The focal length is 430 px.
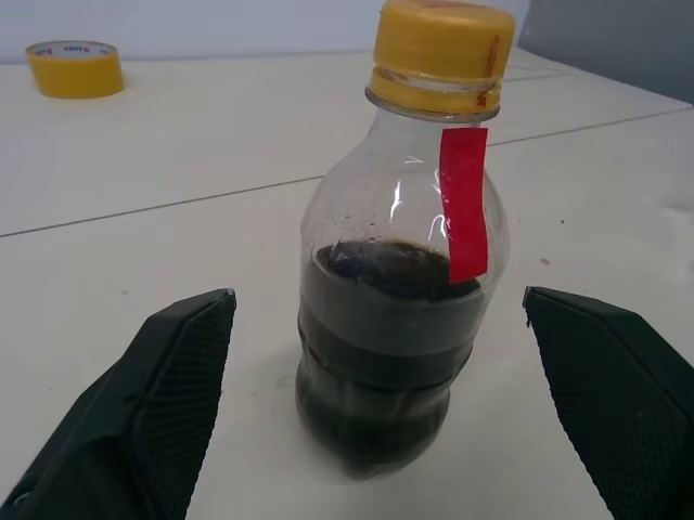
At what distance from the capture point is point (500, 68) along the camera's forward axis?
3.36 inches

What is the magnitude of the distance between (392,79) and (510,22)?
0.083ft

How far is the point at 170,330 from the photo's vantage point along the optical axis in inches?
2.88

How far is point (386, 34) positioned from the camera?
8.4cm

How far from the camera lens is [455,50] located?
0.08 m

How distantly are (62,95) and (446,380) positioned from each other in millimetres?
511

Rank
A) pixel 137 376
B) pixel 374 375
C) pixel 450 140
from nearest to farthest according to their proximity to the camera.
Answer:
pixel 137 376
pixel 450 140
pixel 374 375

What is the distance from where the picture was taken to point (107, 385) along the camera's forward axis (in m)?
0.06

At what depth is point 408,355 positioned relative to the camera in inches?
4.83

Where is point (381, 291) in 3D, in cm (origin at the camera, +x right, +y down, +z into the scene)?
(0.9, 0.8, 11.3)

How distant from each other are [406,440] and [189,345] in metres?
0.11

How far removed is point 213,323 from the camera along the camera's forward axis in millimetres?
89

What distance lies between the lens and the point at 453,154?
0.311ft

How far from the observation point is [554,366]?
3.56 inches

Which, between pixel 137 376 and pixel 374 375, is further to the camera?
pixel 374 375

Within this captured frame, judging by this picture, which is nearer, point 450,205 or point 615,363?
point 615,363

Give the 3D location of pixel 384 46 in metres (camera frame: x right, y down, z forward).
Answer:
(0.007, -0.044, 0.085)

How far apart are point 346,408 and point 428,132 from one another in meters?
0.10

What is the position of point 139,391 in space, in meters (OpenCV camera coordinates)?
(-0.030, 0.019, 0.061)

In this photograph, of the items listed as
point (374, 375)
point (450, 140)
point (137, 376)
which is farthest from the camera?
point (374, 375)

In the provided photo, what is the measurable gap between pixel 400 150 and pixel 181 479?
0.262 ft

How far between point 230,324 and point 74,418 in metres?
0.04

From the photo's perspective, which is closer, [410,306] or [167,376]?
[167,376]
